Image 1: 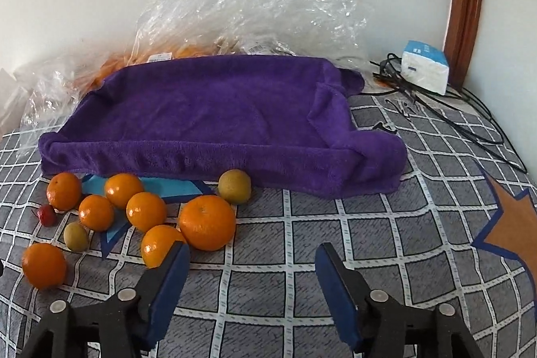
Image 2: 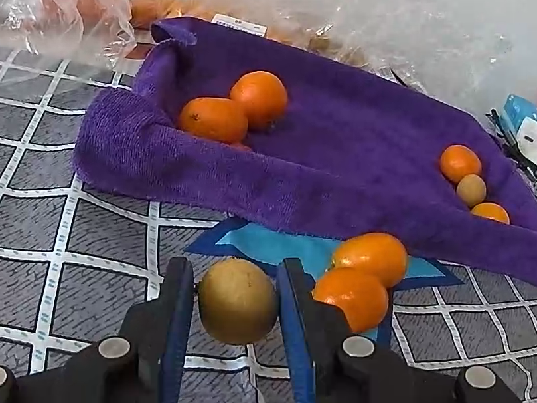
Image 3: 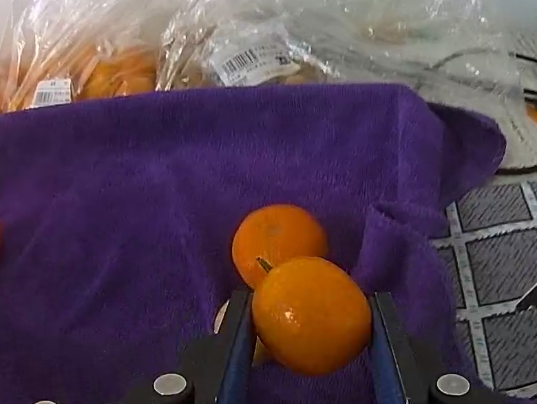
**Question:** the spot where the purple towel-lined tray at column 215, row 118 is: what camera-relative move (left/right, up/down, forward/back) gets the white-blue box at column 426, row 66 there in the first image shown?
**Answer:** 33.1 cm left / 12.2 cm down / 3.1 cm back

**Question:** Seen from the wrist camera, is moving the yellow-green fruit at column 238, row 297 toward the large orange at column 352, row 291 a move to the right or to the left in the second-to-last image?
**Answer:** Right

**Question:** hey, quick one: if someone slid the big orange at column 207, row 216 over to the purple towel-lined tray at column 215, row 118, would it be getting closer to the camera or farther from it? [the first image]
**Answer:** Farther

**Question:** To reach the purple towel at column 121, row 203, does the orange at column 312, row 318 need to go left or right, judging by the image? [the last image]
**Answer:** Left

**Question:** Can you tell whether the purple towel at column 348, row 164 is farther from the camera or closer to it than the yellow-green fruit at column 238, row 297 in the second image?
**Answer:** Farther

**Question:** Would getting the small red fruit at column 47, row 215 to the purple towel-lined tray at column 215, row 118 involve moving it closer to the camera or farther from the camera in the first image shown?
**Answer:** Farther

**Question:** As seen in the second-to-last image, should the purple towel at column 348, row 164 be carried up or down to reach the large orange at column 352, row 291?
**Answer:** Down

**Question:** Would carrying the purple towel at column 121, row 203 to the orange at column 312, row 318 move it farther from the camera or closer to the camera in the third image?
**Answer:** Closer

